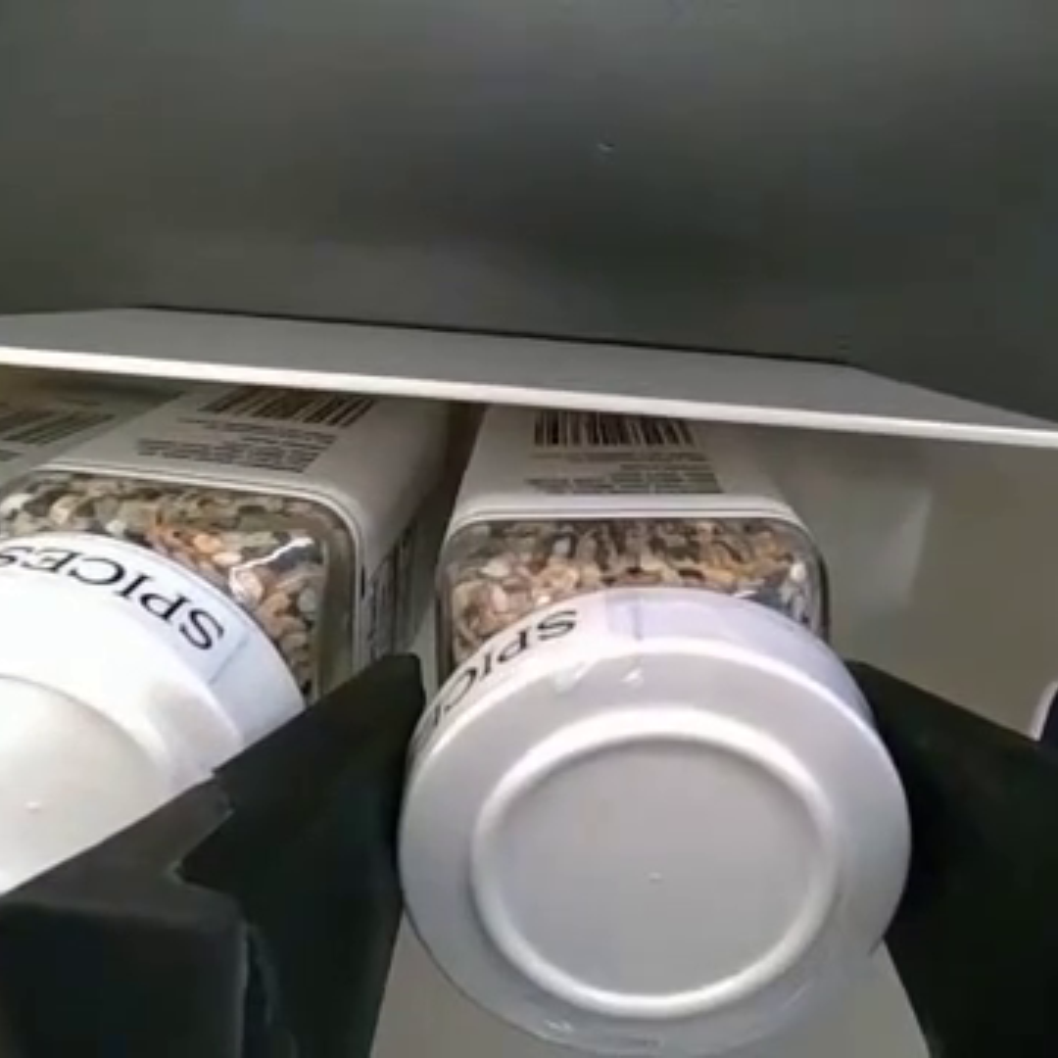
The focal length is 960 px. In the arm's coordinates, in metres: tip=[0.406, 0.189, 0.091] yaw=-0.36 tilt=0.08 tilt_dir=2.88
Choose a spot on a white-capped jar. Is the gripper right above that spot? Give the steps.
White-capped jar: at (650, 839)
Spot straight below the gripper: (631, 701)
Error right in the image ≈ 0.002 m
Error up in the image ≈ 0.004 m
Image right, in the arm's axes = (cos(yaw), sin(yaw)) = (cos(-0.36), sin(-0.36)) = (0.936, -0.352)
Image up, in the arm's axes = (-sin(yaw), cos(yaw)) = (0.352, 0.936)
Move = error right * image right + error up * image up = 0.002 * (0.936, -0.352) + 0.004 * (0.352, 0.936) = (0.003, 0.003) m
Goal = tip + move = (0.406, 0.189) + (0.003, 0.003) = (0.409, 0.192) m
Length of the move = sqrt(0.003^2 + 0.003^2) = 0.004 m
Lined up (within 0.02 m)? 0.004 < 0.02, so yes
